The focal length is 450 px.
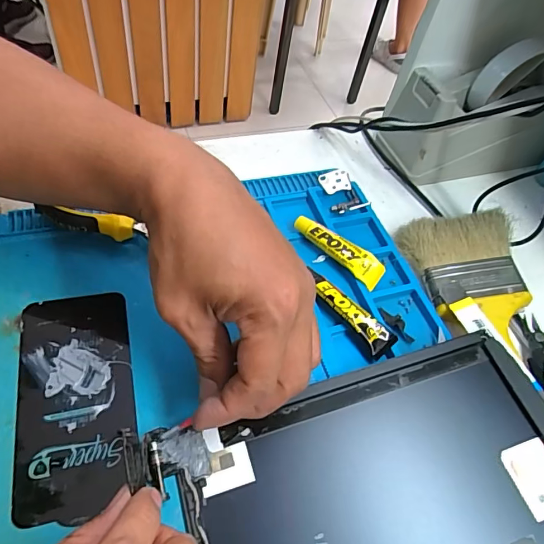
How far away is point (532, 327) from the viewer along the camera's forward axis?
352 mm

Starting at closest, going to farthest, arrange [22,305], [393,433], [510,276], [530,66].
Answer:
[393,433], [22,305], [510,276], [530,66]

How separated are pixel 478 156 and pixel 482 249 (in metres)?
0.130

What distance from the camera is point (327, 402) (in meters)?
0.289

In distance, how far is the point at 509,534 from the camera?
25.4cm

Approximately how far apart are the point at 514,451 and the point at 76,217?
1.140 ft

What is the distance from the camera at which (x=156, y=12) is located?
139.0 cm

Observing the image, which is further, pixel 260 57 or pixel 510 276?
pixel 260 57

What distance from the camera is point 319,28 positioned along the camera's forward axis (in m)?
1.877

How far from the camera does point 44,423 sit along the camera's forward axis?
27.1 cm

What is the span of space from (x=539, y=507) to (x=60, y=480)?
279 millimetres

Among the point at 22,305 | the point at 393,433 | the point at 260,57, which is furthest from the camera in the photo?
the point at 260,57

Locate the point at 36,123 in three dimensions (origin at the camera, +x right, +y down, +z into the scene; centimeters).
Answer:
(-13.0, -8.2, 24.7)

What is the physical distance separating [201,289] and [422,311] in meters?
0.207

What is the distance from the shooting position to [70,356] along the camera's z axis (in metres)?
0.296

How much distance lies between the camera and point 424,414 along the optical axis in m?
0.290

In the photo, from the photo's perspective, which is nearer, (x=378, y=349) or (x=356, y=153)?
(x=378, y=349)

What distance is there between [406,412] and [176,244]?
0.183 meters

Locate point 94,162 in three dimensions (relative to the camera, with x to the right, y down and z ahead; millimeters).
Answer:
(-97, -60, 244)

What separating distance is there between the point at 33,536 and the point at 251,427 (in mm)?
129

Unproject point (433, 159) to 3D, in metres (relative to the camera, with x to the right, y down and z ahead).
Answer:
(0.155, -0.108, 0.427)

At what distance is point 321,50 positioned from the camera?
6.404 feet
